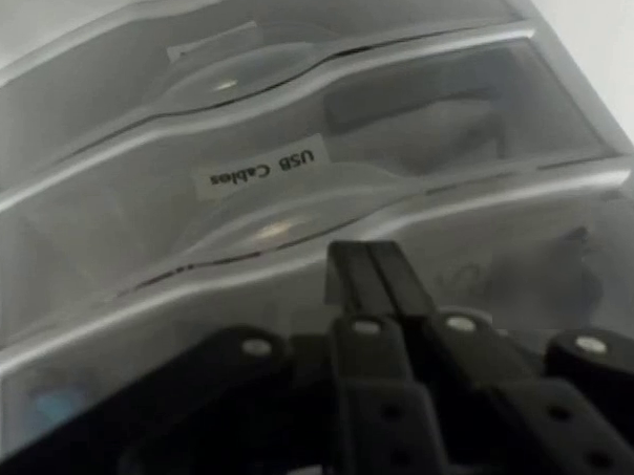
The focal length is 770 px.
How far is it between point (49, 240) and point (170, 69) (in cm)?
6.4

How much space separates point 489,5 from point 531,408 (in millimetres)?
164

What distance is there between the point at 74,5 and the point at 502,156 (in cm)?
14.1

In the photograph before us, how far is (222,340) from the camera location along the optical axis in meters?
0.118

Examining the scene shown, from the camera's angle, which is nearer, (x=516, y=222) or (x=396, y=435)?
(x=396, y=435)

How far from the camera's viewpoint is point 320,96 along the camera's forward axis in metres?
0.213

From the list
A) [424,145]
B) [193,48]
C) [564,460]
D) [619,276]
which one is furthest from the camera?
[193,48]

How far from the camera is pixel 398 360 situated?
0.382ft

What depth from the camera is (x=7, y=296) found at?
0.650 feet

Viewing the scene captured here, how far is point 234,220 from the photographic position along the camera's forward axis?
190 millimetres

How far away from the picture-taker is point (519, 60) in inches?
8.73

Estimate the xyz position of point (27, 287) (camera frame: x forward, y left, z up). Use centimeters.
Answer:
(19.9, 7.8, -1.3)

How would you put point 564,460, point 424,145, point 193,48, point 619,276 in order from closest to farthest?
point 564,460
point 619,276
point 424,145
point 193,48

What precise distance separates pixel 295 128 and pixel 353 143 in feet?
0.054

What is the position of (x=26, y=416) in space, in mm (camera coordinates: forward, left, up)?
(179, 70, -44)

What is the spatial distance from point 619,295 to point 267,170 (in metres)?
0.088

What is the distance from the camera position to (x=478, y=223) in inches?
7.44

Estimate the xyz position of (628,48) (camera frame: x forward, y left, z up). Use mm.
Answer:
(337, -126, 78)

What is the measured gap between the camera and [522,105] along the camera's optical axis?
0.694 ft

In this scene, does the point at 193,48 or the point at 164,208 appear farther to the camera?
the point at 193,48

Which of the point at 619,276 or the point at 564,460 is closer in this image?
the point at 564,460

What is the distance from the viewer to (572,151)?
0.199 meters
